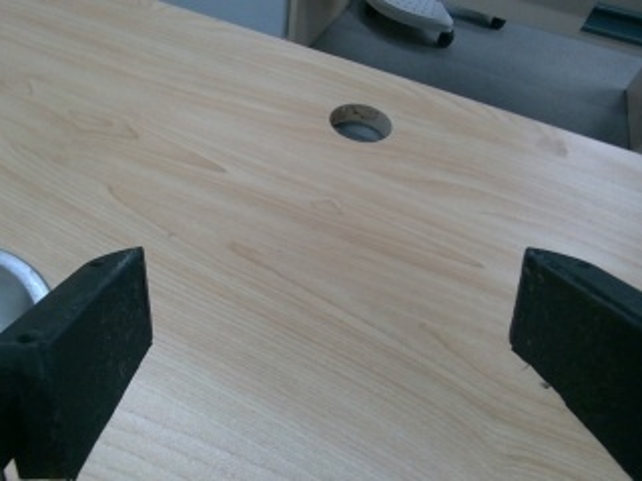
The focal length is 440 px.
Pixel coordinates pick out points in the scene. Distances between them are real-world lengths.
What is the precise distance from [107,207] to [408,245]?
18.7 cm

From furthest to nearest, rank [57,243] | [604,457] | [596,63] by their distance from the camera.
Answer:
[596,63] → [57,243] → [604,457]

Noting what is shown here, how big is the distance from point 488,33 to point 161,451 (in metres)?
2.068

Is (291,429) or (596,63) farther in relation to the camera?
(596,63)

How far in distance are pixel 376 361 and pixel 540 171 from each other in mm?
212

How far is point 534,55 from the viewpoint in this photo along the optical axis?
5.831 ft

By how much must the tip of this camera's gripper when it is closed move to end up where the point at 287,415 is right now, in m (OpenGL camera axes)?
(-0.017, -0.074, -0.086)

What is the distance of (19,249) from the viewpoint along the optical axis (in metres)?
0.233

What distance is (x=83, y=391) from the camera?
67mm

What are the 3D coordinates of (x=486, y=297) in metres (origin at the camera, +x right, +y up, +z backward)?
(0.095, -0.033, -0.257)

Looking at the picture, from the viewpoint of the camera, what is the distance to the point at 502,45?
1.795m

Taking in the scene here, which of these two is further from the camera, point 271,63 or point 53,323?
point 271,63

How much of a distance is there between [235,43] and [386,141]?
18.1 cm

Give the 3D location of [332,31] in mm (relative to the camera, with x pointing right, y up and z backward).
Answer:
(40, 814, -1693)

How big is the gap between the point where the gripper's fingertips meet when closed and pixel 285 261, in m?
0.142

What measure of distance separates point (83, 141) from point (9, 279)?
0.119 m

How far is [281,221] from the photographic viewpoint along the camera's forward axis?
0.893ft

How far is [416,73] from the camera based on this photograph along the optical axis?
5.152 ft

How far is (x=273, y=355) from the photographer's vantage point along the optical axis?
21.6cm

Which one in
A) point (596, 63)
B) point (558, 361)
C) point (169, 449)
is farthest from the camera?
point (596, 63)

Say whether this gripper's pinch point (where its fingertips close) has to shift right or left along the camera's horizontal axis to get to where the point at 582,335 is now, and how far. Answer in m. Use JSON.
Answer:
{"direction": "right", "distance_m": 0.045}

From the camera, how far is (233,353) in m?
0.214

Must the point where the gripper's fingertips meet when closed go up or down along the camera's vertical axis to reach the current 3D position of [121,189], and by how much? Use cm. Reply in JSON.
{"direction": "up", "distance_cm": 3.9}

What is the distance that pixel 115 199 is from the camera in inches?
10.43

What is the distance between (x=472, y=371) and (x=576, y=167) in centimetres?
20.9

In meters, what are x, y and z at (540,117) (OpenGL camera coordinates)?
(0.730, 0.412, -1.495)

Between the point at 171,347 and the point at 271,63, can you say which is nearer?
the point at 171,347
